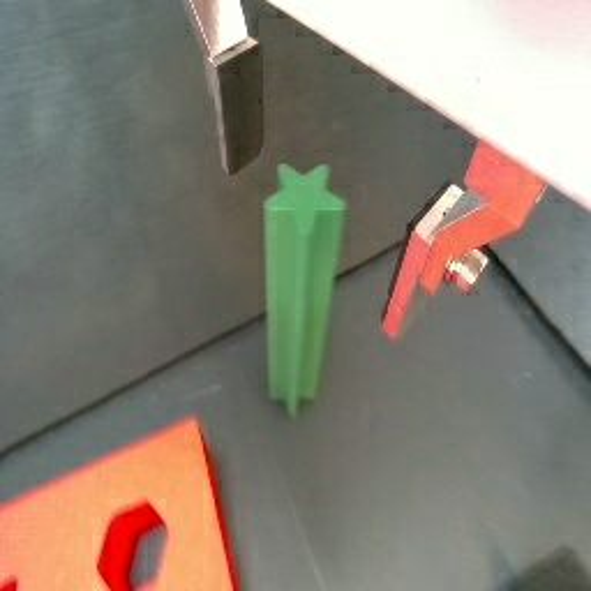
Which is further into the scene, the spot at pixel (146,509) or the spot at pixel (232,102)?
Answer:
the spot at pixel (146,509)
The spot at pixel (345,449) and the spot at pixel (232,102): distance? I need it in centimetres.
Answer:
about 20.3 centimeters
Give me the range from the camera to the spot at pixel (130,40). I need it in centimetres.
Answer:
about 24.3 centimeters
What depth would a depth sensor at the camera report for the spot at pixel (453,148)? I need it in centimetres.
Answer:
about 35.2 centimeters
